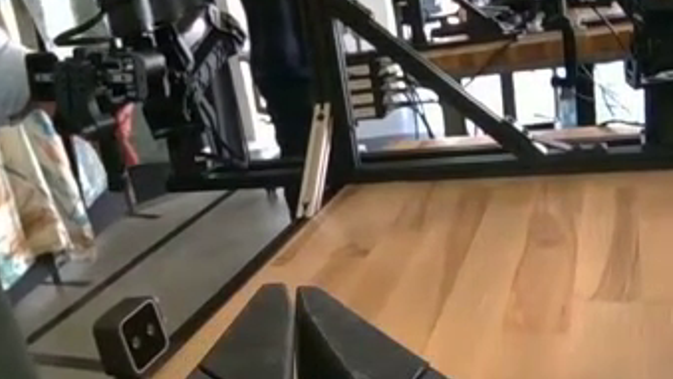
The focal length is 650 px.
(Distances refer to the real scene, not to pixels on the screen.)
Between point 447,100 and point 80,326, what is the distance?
197.5cm

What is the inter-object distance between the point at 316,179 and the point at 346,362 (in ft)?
2.305

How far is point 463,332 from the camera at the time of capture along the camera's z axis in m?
0.469

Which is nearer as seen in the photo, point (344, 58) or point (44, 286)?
point (344, 58)

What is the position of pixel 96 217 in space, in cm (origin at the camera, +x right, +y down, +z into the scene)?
(-126.4, 14.6, 324.0)

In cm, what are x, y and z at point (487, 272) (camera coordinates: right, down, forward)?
(12.1, 6.9, 55.0)

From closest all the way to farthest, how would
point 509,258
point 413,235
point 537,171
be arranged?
point 509,258 → point 413,235 → point 537,171

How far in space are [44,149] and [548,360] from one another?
2.733m

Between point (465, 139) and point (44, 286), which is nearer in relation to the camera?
point (465, 139)

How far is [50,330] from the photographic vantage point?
7.568 feet

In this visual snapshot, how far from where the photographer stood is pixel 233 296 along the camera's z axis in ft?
1.885

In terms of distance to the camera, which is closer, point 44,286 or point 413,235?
point 413,235

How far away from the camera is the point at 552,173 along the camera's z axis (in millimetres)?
757

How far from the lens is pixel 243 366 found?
7.3 centimetres

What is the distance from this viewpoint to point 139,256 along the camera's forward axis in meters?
2.877

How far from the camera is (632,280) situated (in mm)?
507

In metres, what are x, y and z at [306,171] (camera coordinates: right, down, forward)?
(-0.039, -0.021, 0.786)

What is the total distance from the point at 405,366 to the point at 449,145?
2.616 ft

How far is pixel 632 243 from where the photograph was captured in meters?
0.564

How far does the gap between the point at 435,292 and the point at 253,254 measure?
0.256m

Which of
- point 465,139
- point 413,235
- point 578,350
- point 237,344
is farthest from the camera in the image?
point 465,139

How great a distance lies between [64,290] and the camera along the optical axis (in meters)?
2.656

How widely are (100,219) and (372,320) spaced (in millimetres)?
3044
